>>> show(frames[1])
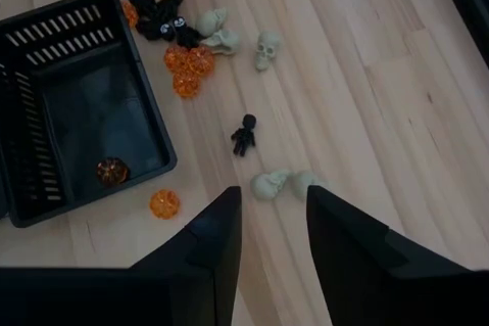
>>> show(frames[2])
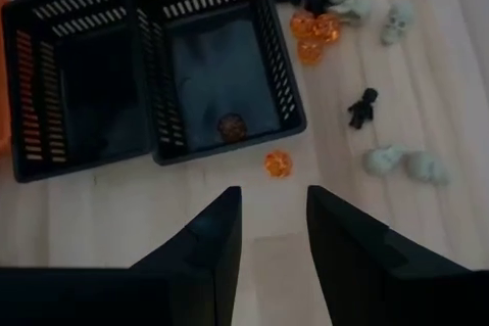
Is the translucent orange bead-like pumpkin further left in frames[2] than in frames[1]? No.
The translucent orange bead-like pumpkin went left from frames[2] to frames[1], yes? Yes.
